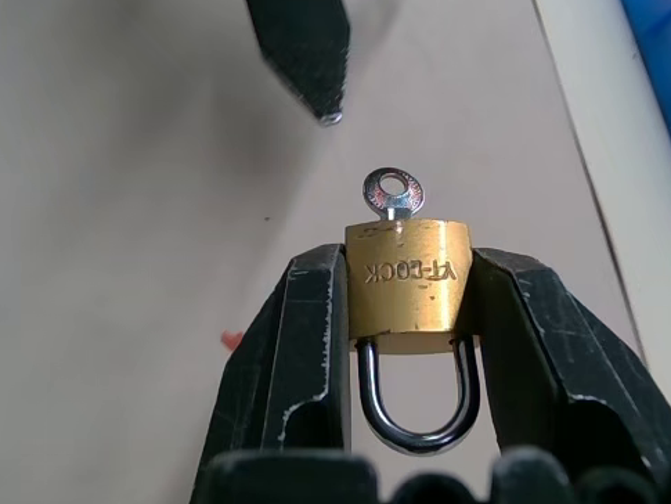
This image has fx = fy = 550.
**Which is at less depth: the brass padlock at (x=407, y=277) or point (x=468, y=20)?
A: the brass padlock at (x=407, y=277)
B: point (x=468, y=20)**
A

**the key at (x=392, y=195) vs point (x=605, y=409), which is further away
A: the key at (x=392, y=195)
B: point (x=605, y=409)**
A

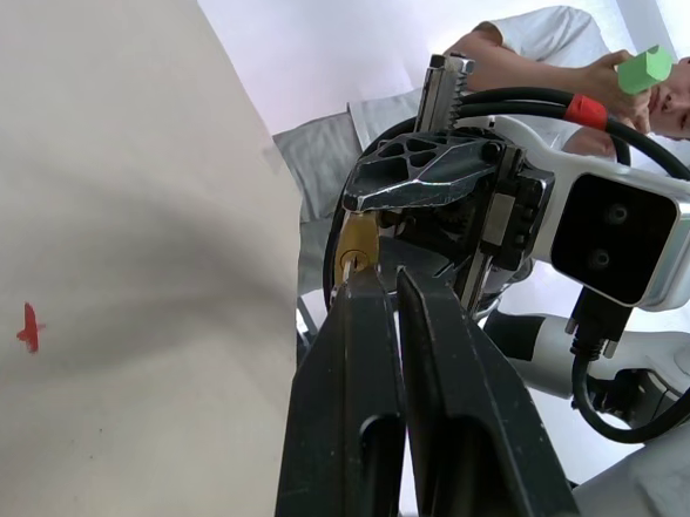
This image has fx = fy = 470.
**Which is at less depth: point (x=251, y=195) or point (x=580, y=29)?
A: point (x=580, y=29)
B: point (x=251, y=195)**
B

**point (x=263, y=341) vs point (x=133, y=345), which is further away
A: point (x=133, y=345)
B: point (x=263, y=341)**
B

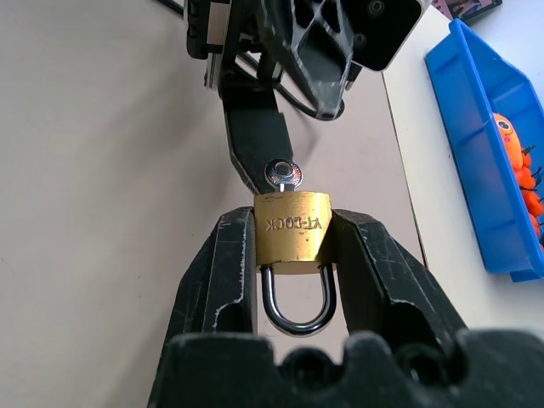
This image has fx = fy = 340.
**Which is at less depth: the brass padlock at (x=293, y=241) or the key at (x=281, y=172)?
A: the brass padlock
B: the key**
A

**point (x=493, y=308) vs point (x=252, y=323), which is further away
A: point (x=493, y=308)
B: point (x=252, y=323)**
A

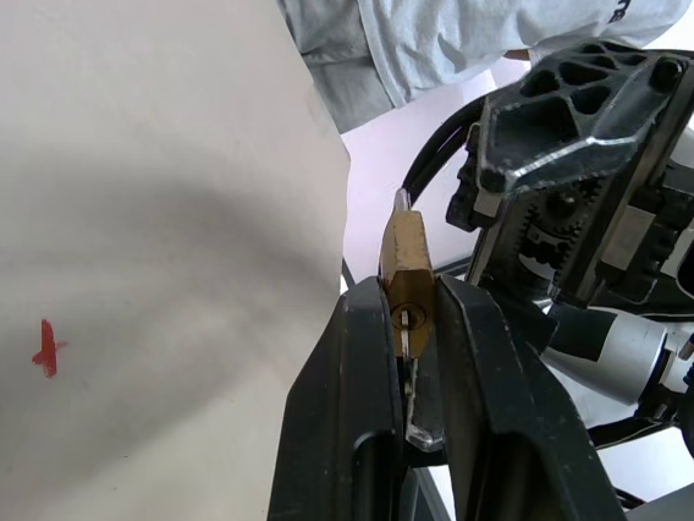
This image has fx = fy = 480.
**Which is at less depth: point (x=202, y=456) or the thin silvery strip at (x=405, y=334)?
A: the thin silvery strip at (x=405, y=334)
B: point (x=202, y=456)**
A

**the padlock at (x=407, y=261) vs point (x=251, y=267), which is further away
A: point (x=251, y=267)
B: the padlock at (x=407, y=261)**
A

